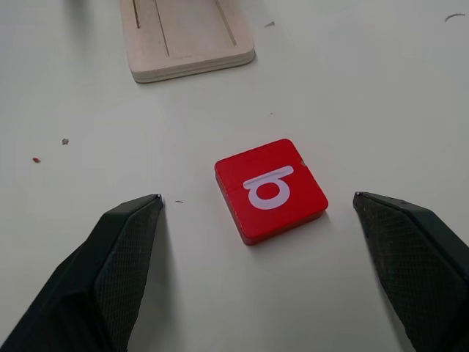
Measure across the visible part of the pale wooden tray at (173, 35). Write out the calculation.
Actual span: about 6.4 cm
Opposite edges: (125, 42), (247, 26)
Apparent span = sqrt((247 - 125)^2 + (42 - 26)^2) = 123 px
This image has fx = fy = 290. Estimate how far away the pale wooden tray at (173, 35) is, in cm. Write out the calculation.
Distance from the camera = focal length * actual span / apparent span = 290 * 6.4 / 123 = 15.1 cm
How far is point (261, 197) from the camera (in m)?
0.10
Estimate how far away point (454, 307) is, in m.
0.06
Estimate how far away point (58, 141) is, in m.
0.13
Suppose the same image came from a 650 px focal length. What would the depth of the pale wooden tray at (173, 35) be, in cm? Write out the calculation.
Distance from the camera = focal length * actual span / apparent span = 650 * 6.4 / 123 = 33.8 cm
